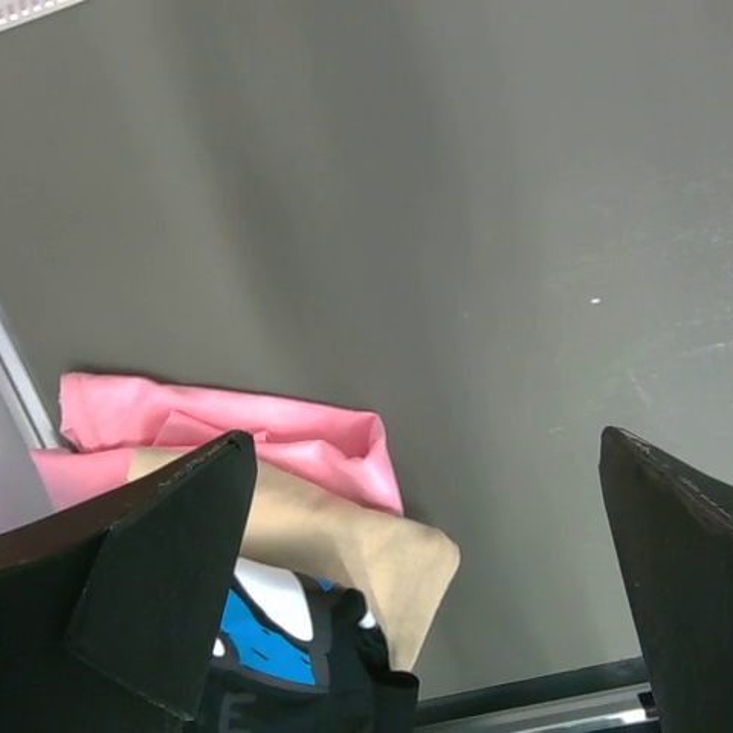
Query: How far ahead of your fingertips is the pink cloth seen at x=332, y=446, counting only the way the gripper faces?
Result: approx. 0.092 metres
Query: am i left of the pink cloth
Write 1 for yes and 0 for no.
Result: 0
